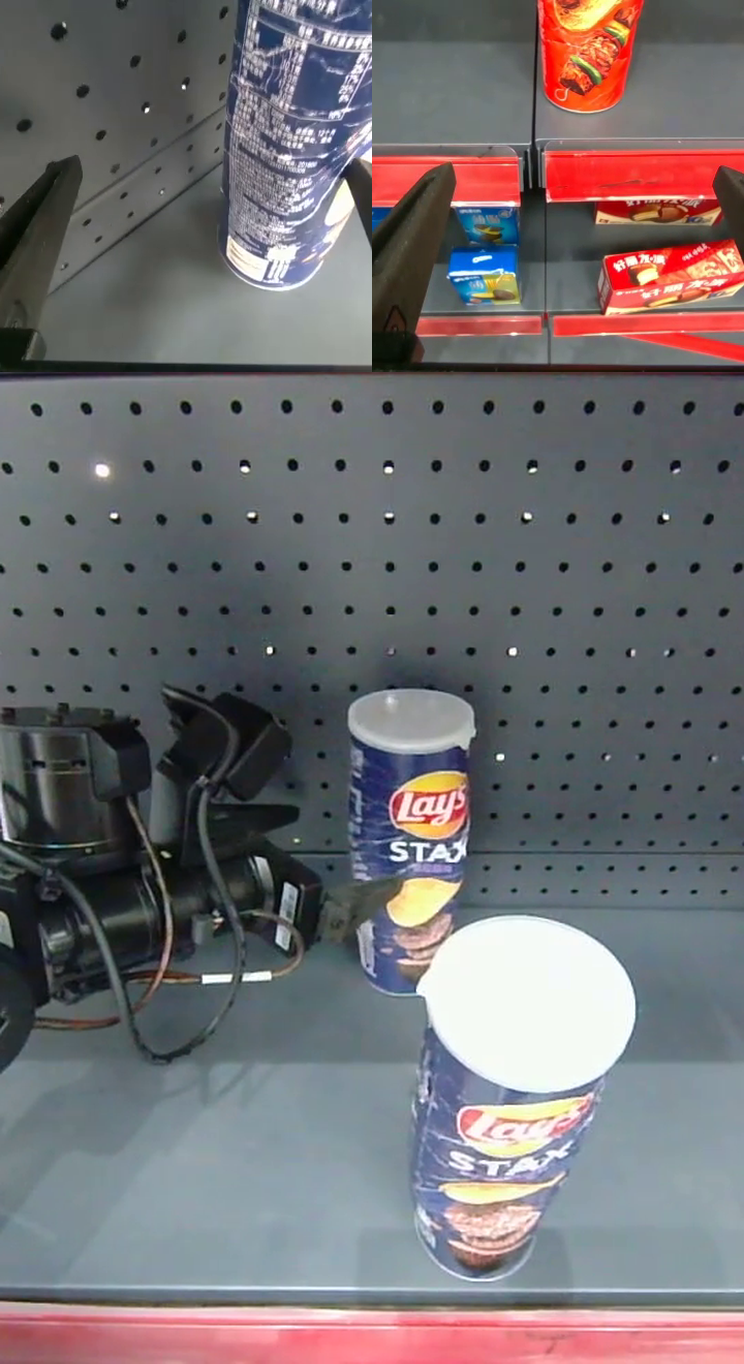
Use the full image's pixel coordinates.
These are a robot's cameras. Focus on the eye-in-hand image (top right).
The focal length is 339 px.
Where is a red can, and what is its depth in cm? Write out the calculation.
Pixel: (585, 52)
Opposite edges: (542, 56), (630, 56)
Size in pixels = 630 - 542 = 88 px
Real size: about 6.3 cm
Depth = focal length * real size / size in pixels = 339 * 6.3 / 88 = 24.3 cm
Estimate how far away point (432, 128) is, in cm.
25.8
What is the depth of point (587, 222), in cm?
66.9
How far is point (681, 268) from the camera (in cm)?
50.4
